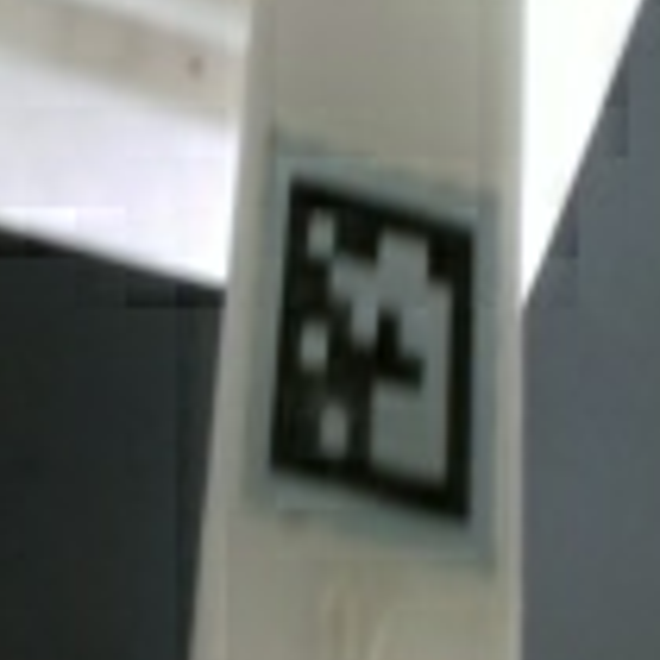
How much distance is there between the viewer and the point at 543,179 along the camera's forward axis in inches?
6.16

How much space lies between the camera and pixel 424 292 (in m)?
0.104

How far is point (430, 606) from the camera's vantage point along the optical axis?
3.72 inches

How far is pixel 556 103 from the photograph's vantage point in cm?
15.0

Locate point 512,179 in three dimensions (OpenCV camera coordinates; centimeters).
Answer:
(2.0, -0.9, 11.0)

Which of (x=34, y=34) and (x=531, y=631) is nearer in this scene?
(x=34, y=34)

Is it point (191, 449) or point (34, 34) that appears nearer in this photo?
point (34, 34)

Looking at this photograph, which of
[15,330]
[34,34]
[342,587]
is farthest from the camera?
[15,330]

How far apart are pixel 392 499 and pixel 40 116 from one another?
3.00 inches

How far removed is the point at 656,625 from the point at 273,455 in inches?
7.81

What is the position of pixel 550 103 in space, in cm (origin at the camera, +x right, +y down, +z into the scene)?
(3.2, -1.9, 15.0)

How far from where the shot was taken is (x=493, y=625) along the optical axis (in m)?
0.095

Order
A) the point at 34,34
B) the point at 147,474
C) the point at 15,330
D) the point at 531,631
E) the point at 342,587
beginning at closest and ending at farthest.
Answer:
the point at 342,587
the point at 34,34
the point at 15,330
the point at 147,474
the point at 531,631

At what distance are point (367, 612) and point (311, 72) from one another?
35mm

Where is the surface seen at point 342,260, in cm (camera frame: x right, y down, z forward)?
(0.1, -0.4, 10.4)

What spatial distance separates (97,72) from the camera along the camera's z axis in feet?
0.481

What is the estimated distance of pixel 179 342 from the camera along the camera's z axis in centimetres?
21.5

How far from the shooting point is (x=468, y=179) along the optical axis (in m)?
0.109

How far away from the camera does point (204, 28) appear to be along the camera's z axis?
0.469 ft

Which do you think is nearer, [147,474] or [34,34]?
[34,34]

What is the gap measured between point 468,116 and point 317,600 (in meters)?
0.037

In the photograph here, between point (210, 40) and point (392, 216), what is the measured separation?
0.179ft
